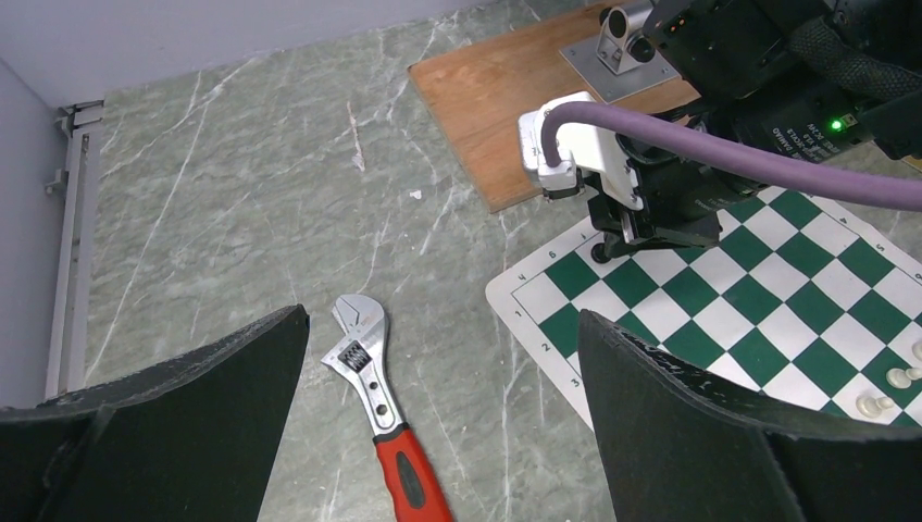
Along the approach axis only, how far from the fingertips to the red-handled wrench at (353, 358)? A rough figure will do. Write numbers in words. Ten centimetres.
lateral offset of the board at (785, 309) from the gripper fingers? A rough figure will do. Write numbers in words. Twenty-nine centimetres right.
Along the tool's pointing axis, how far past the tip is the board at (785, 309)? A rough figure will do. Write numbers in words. Fifteen centimetres.
